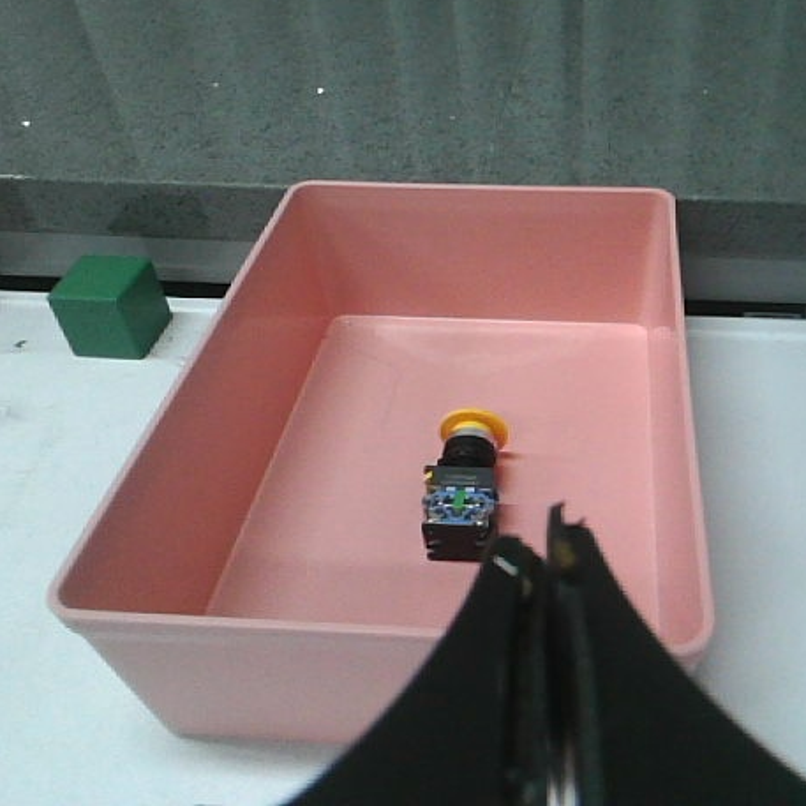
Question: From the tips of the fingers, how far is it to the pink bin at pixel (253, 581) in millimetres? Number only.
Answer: 360

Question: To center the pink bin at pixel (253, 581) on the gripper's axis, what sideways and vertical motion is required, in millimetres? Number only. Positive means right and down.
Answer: [-143, 186]

